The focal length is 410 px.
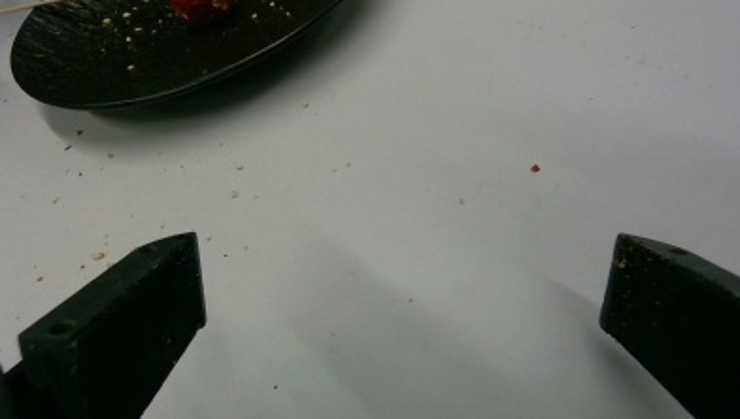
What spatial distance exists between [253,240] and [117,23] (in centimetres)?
18.5

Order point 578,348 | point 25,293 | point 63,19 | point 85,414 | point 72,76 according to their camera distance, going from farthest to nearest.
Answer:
1. point 63,19
2. point 72,76
3. point 25,293
4. point 578,348
5. point 85,414

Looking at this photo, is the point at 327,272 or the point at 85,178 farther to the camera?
the point at 85,178

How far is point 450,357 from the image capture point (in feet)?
0.347

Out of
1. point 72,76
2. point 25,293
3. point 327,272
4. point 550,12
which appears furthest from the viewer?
point 72,76

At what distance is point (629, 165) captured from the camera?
0.416ft

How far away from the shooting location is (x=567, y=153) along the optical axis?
13.4 cm

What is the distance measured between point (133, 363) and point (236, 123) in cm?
13.2

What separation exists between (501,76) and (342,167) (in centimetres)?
7.2

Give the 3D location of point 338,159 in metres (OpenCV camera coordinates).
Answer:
(-0.012, -0.019, 0.153)

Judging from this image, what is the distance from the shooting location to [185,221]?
15.2 cm

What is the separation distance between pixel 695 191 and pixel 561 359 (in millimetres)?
64

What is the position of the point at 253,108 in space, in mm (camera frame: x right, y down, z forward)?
(-52, -45, 181)

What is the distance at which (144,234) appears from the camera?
15.3cm

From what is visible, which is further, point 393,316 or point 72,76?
point 72,76

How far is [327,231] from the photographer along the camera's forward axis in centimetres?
13.6

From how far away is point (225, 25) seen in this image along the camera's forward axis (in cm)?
21.0

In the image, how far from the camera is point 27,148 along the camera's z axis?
0.660 ft

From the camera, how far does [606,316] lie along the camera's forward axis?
94mm

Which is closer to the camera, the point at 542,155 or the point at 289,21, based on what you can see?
the point at 542,155

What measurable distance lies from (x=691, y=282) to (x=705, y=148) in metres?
0.082

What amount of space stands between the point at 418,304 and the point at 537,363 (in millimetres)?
33

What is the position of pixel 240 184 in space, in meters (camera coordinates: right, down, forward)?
(-0.050, -0.010, 0.157)
